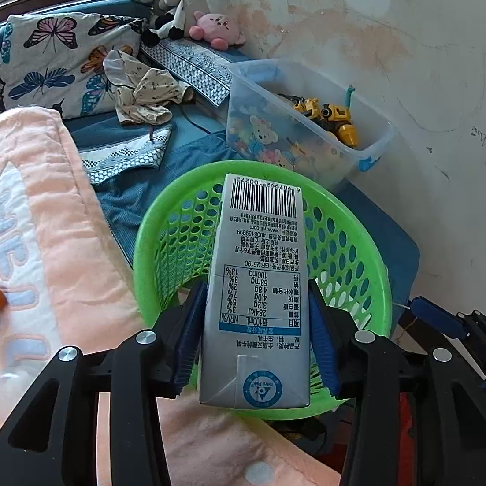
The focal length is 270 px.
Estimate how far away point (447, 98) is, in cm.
53.4
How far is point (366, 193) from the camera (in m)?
0.858
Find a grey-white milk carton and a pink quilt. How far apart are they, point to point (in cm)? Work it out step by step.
Grey-white milk carton: pixel (256, 293), depth ≈ 10.1 cm
Pink quilt: pixel (33, 227), depth ≈ 19.8 cm
Gap across the image ≈ 21.3 cm
Depth gap = 19.8 − 10.1 = 9.7 cm
Total distance = √(gap across the image² + depth gap²) = √(21.3² + 9.7²) = 23.4 cm
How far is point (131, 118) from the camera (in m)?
0.758
